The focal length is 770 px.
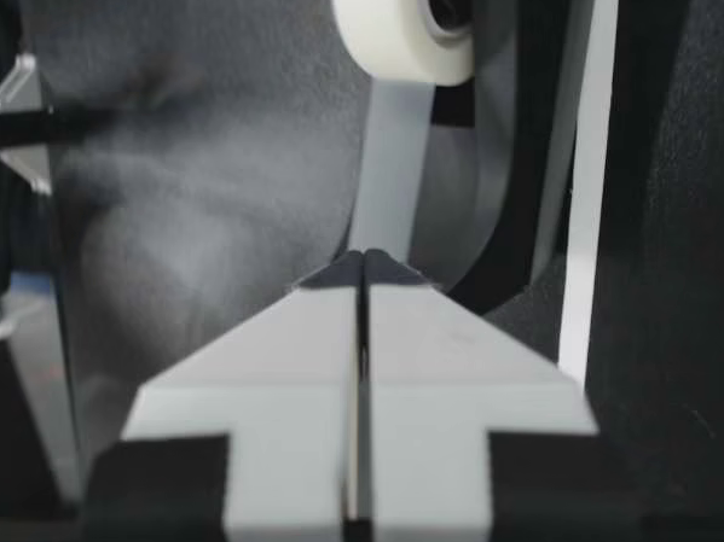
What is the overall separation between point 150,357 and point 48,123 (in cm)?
13.9

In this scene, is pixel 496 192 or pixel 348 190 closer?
pixel 496 192

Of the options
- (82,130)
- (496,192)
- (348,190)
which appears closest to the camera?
(496,192)

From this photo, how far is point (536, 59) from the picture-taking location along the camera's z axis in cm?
20.0

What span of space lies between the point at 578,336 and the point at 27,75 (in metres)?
0.324

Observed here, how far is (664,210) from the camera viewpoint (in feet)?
0.708

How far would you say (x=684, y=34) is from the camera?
0.668 feet

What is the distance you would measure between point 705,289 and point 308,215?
15.1cm

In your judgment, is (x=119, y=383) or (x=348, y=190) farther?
(x=119, y=383)

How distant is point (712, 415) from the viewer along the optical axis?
219 millimetres

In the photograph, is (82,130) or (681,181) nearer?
(681,181)

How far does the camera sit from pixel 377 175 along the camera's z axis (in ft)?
0.693

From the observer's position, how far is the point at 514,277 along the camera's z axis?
218 millimetres

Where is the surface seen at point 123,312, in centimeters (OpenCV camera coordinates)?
(-12.6, 2.2, 40.7)

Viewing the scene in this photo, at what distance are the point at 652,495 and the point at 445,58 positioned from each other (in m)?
0.146

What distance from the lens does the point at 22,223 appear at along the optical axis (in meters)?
0.701

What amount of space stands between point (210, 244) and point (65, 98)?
0.127 metres

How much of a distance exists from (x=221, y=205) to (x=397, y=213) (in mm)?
147

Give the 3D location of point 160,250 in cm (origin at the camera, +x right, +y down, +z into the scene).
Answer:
(-9.8, -1.0, 37.4)

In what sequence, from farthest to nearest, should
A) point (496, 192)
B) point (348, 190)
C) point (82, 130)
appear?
point (82, 130) > point (348, 190) > point (496, 192)

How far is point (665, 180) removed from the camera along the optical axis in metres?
0.214

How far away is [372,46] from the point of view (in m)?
0.194

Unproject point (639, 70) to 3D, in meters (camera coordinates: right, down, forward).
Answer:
(0.076, -0.055, 0.213)
